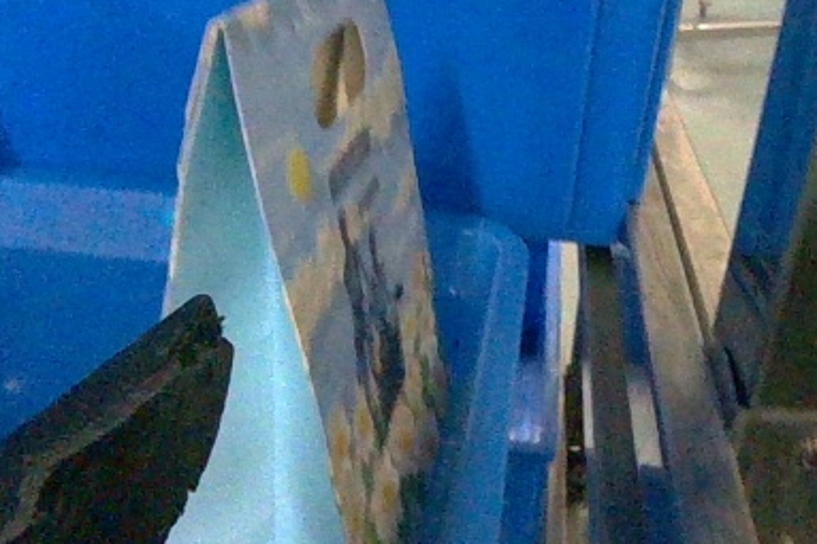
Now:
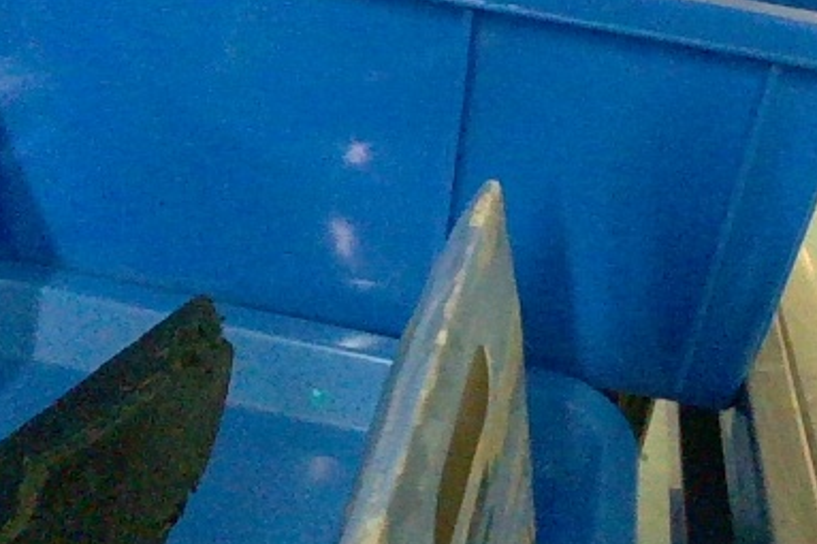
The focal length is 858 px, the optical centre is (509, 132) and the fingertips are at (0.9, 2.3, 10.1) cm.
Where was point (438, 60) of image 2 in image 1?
out of view
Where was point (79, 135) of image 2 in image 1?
[31, 30]
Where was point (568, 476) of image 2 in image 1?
[471, 293]
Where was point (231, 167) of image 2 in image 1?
[168, 53]
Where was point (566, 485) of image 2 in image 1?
[470, 301]
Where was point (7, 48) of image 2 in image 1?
out of view
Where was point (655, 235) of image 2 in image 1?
[532, 74]
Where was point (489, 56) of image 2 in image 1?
out of view
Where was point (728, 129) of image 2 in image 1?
out of view
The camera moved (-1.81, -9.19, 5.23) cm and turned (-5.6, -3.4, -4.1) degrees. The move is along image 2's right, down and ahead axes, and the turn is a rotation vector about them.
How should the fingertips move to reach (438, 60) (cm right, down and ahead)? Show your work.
In image 1: out of view, so can't triangulate
Estimated depth ≈ 26.5 cm
Right of the camera = (x − centre x) × depth / focal length = (438 − 509) × 26.5 / 858 = -2.2 cm
Down from the camera = (y − centre y) × depth / focal length = (60 − 132) × 26.5 / 858 = -2.2 cm
Offset = (right, down, depth) − fingertips = (-2.2, -2.2, 26.5) − (0.9, 2.3, 10.1) = (-3.1, -4.5, 16.4) cm
Between the fingers? no
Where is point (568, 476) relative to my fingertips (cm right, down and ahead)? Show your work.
In image 1: (471, 293)
Lens distortion: small
With the camera's turn undone = (471, 293) rotated by (5.6, 3.4, 4.1) degrees = (514, 206)
Shift in y = 206 − 476 = -270 px
Pixels from centre = 206 − 132 = 74 px
Depth = (focal length × move down − pixels from centre × move ahead) / shift = (858 × (-9.19) − 74 × 5.23) / (-270) = (-7885.02 − 387.02) / (-270) = -8272.04 / (-270) = 30.6 cm
Right of the camera = (x − centre x) × depth / focal length = (568 − 509) × 30.6 / 858 = 2.1 cm
Down from the camera = (y − centre y) × depth / focal length = (476 − 132) × 30.6 / 858 = 12.3 cm
Offset = (right, down, depth) − fingertips = (2.1, 12.3, 30.6) − (0.9, 2.3, 10.1) = (1.2, 10.0, 20.5) cm
Between the fingers? no
